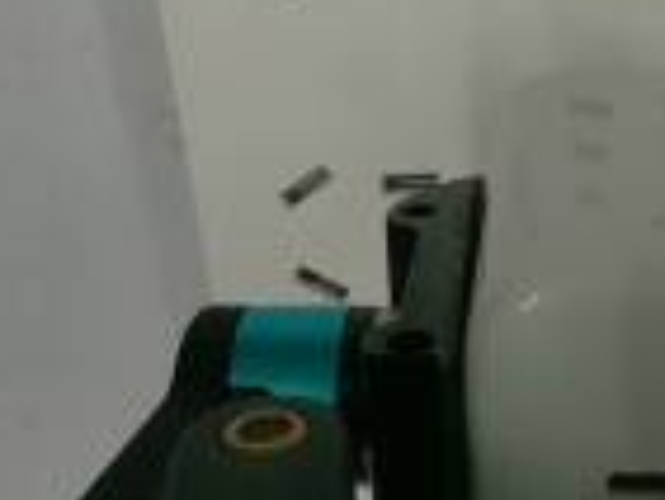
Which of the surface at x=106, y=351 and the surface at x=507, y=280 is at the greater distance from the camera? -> The surface at x=106, y=351.
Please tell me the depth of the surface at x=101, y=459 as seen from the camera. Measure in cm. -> About 19.9 centimetres.
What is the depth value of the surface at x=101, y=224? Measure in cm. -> About 18.4 centimetres.
